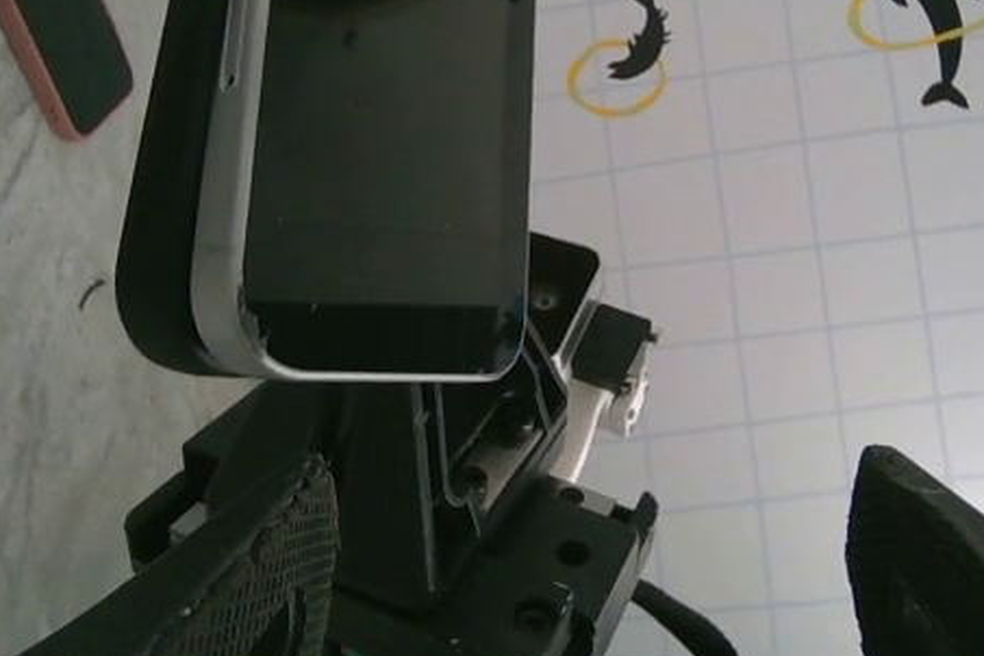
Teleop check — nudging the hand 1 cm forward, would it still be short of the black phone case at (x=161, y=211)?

Yes.

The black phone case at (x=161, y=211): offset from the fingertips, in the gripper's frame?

Left 0.053 m / up 0.025 m / forward 0.021 m.

